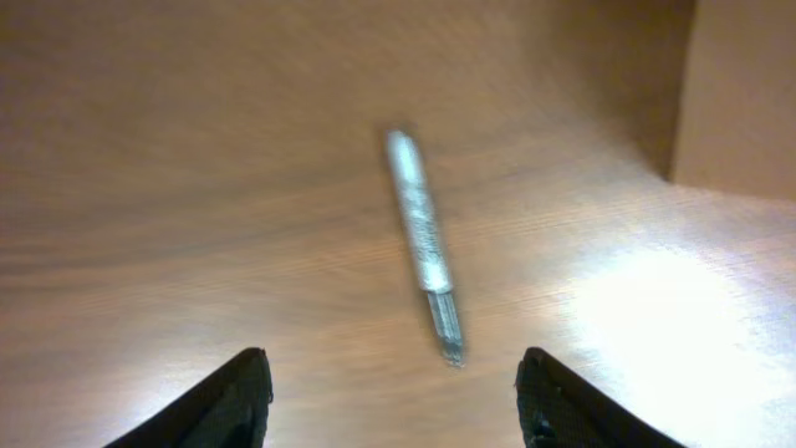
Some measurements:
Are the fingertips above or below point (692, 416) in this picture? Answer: Above.
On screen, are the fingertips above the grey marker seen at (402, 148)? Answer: No.
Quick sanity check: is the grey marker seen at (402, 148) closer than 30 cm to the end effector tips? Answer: Yes.
